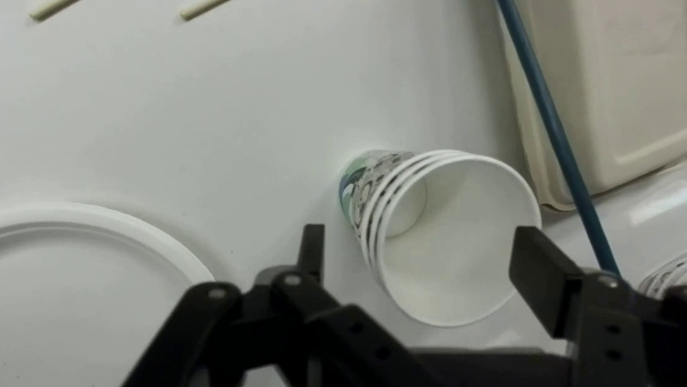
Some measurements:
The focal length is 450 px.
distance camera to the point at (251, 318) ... 11.2 centimeters
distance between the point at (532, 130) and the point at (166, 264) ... 27.2 centimeters
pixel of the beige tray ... (645, 72)
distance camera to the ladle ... can't see any ladle
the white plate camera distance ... 28.4 centimeters
